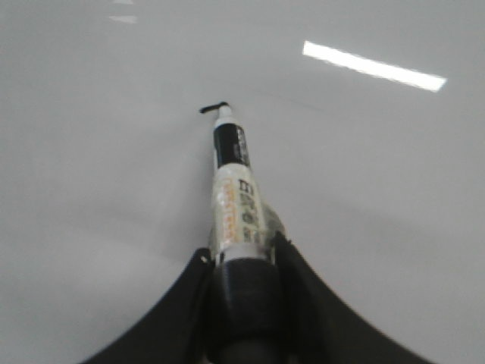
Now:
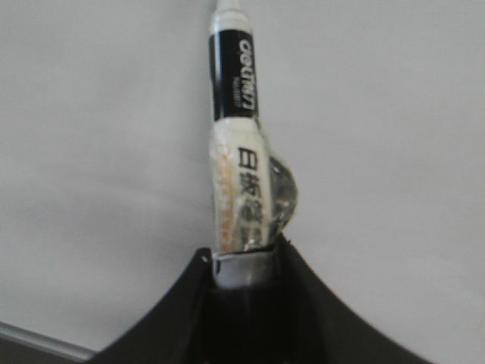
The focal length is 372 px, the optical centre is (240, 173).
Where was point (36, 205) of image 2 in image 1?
[80, 328]
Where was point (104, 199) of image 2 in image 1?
hidden
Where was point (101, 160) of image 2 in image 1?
[148, 292]
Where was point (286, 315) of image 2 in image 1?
on the gripper
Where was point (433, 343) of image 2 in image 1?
out of view
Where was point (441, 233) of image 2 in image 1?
out of view
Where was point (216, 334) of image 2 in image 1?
on the gripper
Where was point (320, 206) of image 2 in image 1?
hidden
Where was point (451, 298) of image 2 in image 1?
out of view
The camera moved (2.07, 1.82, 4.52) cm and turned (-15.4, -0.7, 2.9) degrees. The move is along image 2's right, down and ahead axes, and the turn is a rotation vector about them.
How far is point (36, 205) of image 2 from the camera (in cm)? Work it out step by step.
Same point in image 1: (80, 328)
Lens distortion: small
Corrected for the turn = (80, 328) rotated by (15.4, 0.7, -2.9) degrees = (102, 227)
Disparity in x = 102 - 36 = 66 px
Pixels from centre = 102 - 240 = -138 px
Depth = (focal length * move right - pixels from centre * move ahead) / disparity = (372 * 2.07 - (-138) * 4.52) / 66 = (770.04 - (-623.76)) / 66 = 1393.8 / 66 = 21.1 cm
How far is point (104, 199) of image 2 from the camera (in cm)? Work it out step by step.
Same point in image 1: hidden, so can't triangulate
Depth: about 20.4 cm
